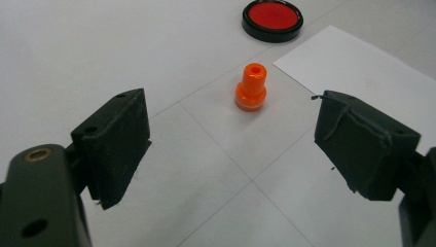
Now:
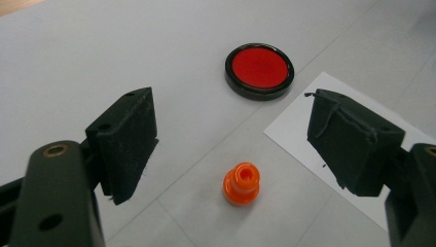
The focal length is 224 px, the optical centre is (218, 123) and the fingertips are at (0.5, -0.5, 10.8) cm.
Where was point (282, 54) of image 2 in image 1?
[292, 6]
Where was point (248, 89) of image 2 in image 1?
[262, 30]
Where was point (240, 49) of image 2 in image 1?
[256, 2]
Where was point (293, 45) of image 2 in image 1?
[304, 5]
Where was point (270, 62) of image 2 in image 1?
[283, 11]
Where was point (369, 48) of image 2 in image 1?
[376, 10]
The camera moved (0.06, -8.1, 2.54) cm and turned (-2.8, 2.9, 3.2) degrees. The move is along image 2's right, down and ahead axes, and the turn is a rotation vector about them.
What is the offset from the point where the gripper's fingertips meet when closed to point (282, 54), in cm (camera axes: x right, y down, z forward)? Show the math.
Same point in image 1: (292, 6)
Lens distortion: small
With the camera's turn undone = (292, 6) rotated by (2.8, -2.9, -3.2) degrees = (274, -10)
Disparity in y = -10 − 54 = -64 px
Pixels from centre = -10 − 123 = -133 px
Depth = (focal length × move down − pixels from centre × move ahead) ÷ disparity = (224 × (-8.1) − (-133) × 2.54) ÷ (-64) = (-1814.4 − (-337.82)) ÷ (-64) = -1476.58 ÷ (-64) = 23.1 cm
Right of the camera = (x − centre x) × depth ÷ focal length = (282 − 218) × 23.1 ÷ 224 = 6.6 cm
Down from the camera = (y − centre y) × depth ÷ focal length = (54 − 123) × 23.1 ÷ 224 = -7.1 cm
Offset = (right, down, depth) − fingertips = (6.6, -7.1, 23.1) − (0.5, -0.5, 10.8) = (6.1, -6.6, 12.3) cm
Between the fingers? no
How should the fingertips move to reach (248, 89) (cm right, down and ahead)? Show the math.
Same point in image 1: (262, 30)
Lens distortion: small
With the camera's turn undone = (262, 30) rotated by (2.8, -2.9, -3.2) degrees = (246, 16)
Disparity in y = 16 − 89 = -73 px
Pixels from centre = 16 − 123 = -107 px
Depth = (focal length × move down − pixels from centre × move ahead) ÷ disparity = (224 × (-8.1) − (-107) × 2.54) ÷ (-73) = (-1814.4 − (-271.78)) ÷ (-73) = -1542.62 ÷ (-73) = 21.1 cm
Right of the camera = (x − centre x) × depth ÷ focal length = (248 − 218) × 21.1 ÷ 224 = 2.8 cm
Down from the camera = (y − centre y) × depth ÷ focal length = (89 − 123) × 21.1 ÷ 224 = -3.2 cm
Offset = (right, down, depth) − fingertips = (2.8, -3.2, 21.1) − (0.5, -0.5, 10.8) = (2.3, -2.7, 10.3) cm
Between the fingers? no
